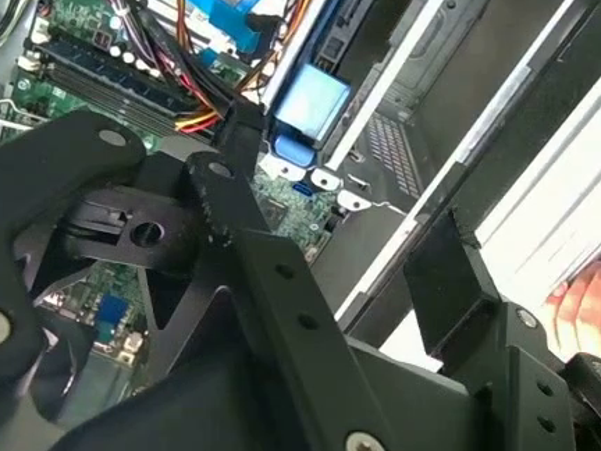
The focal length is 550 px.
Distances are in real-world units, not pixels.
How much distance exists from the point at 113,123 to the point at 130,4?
207 mm

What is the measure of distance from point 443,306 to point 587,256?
14.56 inches

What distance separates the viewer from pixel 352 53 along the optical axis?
0.22m

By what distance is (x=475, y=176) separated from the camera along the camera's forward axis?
220mm

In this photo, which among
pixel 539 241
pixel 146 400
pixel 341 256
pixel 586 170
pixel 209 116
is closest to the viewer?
pixel 146 400

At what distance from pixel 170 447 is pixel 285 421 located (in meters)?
0.01

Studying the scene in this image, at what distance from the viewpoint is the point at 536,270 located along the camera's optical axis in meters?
0.45

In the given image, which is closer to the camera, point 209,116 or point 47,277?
point 47,277

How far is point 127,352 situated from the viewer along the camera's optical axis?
45.2cm

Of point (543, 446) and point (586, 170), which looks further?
point (586, 170)

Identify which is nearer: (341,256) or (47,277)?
(47,277)

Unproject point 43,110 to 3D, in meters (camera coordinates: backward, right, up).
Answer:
(-0.377, -0.175, 0.078)

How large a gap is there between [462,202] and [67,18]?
0.901 ft

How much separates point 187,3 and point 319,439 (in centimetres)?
31.7

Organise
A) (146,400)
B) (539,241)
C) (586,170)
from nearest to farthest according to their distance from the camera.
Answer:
1. (146,400)
2. (586,170)
3. (539,241)

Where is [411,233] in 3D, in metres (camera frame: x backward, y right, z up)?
(-0.241, 0.048, -0.003)

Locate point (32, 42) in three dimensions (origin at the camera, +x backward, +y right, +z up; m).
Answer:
(-0.336, -0.164, 0.112)

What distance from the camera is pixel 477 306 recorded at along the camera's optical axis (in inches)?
4.72

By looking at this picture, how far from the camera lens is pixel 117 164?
95mm

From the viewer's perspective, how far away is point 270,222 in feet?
1.36

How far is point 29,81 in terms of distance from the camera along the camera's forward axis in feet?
1.21

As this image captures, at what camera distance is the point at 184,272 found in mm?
106
